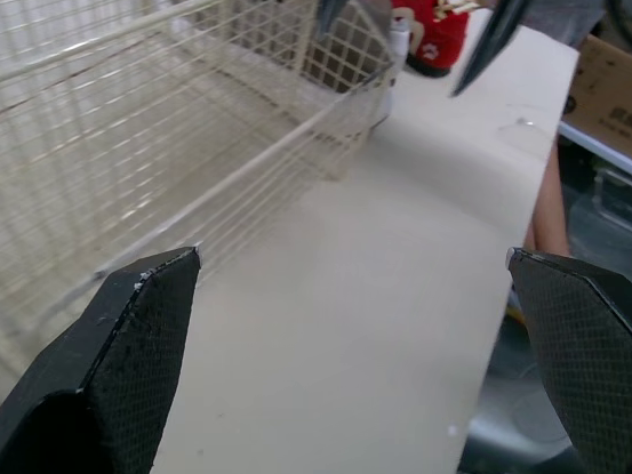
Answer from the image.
Question: How far away from the viewer does the point at (22, 305) sit?
Answer: 0.244 metres

Question: How far away from the viewer does the point at (430, 247) sit?
Answer: 0.342 metres

Question: How far away from the viewer does the point at (52, 270) sit?
Answer: 0.259 metres

Question: How far away from the viewer does the point at (500, 304) sit?
Answer: 0.326 metres

Question: How far away from the viewer does the point at (174, 130) sit?
Answer: 0.345 metres

Question: How far away from the viewer does the point at (76, 230) sit?
Answer: 0.276 metres

